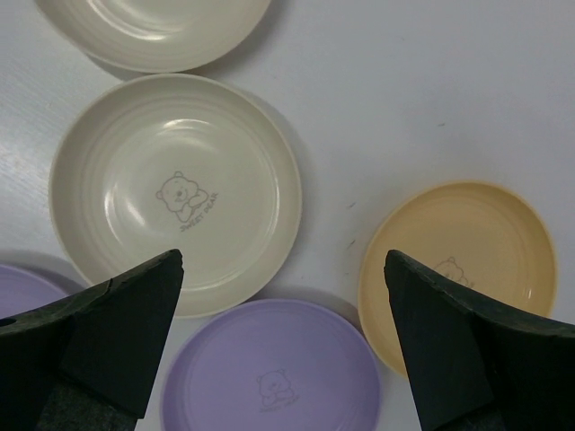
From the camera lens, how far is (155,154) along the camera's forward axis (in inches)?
11.68

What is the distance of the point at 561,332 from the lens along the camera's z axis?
0.204 ft

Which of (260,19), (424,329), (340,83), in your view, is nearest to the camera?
(424,329)

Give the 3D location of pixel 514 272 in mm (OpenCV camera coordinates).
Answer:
(219, 59, 349)

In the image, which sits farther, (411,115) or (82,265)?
(411,115)

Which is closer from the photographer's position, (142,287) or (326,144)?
(142,287)

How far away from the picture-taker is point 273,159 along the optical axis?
302mm

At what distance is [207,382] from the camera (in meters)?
0.325

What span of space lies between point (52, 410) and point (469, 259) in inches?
13.78

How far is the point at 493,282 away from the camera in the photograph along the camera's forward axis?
350 millimetres

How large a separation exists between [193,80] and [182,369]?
249 mm

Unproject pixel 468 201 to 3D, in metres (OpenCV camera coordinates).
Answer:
(0.165, -0.012, 0.333)

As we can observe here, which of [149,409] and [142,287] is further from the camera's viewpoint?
[149,409]

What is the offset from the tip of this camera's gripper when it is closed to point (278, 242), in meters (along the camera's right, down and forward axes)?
(-0.009, 0.007, 0.157)

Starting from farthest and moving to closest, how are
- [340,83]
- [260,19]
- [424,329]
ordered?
1. [340,83]
2. [260,19]
3. [424,329]

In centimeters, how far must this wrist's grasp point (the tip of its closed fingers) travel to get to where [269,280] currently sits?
15.5

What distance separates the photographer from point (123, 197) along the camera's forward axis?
0.298 meters

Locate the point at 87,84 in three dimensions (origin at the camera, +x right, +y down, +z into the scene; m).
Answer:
(-0.170, -0.106, 0.287)

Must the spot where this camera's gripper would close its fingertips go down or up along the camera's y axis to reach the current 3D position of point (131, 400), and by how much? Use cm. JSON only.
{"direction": "down", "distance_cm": 3.7}

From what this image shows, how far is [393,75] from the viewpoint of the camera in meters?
0.318

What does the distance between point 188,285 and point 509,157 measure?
327 mm

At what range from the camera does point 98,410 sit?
0.087 metres

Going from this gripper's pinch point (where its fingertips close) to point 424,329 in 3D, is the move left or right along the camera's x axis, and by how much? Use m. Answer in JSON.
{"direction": "right", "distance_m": 0.044}

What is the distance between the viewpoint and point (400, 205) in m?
0.309

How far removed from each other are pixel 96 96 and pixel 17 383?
28.4cm

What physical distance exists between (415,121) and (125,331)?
30.0 cm

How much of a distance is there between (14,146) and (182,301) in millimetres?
187
